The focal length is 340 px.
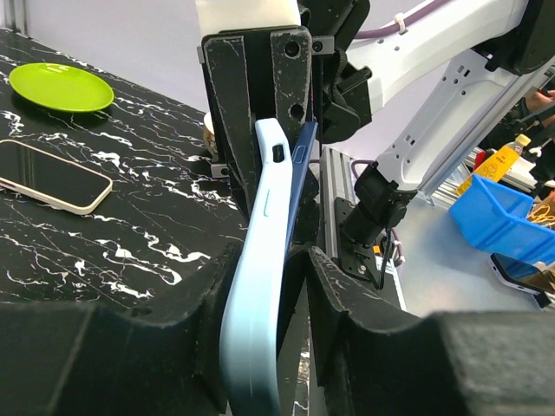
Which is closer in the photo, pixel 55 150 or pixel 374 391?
pixel 374 391

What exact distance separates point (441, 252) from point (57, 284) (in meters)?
0.689

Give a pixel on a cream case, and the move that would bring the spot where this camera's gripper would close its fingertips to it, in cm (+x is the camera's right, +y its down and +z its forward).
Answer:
(52, 178), offset (-29.4, -6.3, 28.8)

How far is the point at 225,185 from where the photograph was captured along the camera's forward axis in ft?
1.926

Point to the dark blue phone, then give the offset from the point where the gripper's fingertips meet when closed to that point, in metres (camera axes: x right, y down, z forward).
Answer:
(301, 173), offset (0.011, -0.034, -0.014)

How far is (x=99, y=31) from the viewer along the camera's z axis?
719 millimetres

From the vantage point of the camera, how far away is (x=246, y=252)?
3.53 inches

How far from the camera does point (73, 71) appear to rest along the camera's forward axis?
619mm

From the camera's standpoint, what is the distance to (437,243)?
0.740m

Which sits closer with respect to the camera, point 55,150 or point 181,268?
point 181,268

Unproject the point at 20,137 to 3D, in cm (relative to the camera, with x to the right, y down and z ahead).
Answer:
(-36.9, -10.6, 47.8)

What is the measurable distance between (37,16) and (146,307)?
901 millimetres

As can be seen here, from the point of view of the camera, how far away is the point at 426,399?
0.156 ft

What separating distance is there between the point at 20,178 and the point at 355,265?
0.488 metres

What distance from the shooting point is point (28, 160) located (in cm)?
44.2

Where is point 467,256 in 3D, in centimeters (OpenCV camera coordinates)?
(42.4, 10.3, 75.3)

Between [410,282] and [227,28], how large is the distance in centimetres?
54.2

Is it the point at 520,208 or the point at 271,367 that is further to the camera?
the point at 520,208

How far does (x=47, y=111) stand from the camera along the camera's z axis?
1.770ft
